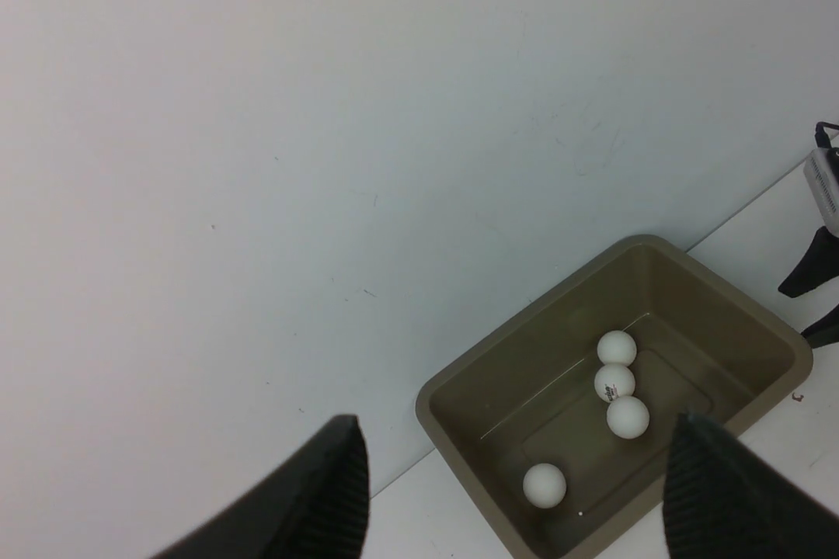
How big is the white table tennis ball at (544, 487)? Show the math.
Real size ≈ 3.8 cm
Edges: (544, 463), (544, 508)
Size in pixels = 508 - 463 = 45 px
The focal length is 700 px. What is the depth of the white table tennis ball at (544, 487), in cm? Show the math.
Distance = focal length × real size / size in pixels = 700 × 3.8 / 45 = 59.1 cm
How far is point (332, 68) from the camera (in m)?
0.441
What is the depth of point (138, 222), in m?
0.425
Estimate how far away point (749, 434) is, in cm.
65.8
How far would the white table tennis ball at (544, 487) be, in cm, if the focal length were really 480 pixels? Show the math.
Distance = focal length × real size / size in pixels = 480 × 3.8 / 45 = 40.5 cm
